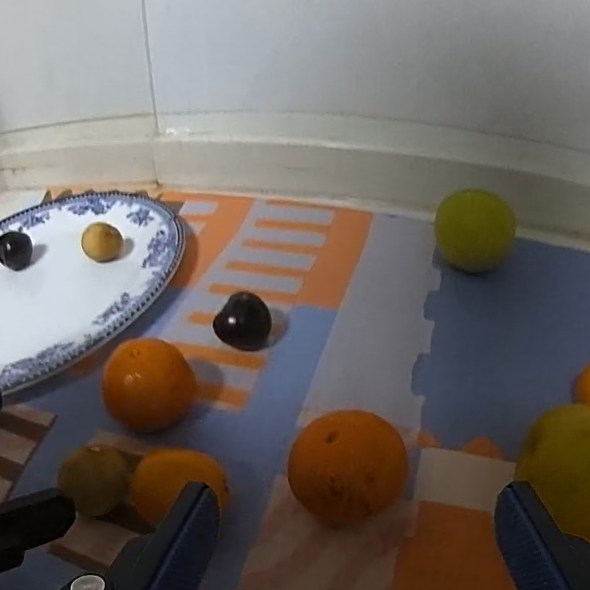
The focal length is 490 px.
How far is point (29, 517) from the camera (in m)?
0.12
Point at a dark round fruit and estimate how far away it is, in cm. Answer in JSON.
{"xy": [240, 326], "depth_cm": 22.4}
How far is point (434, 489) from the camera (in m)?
0.18
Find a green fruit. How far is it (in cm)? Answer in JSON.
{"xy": [476, 224], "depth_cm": 26.1}
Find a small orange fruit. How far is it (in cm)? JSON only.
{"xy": [347, 462], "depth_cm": 15.4}
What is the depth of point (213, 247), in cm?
30.2
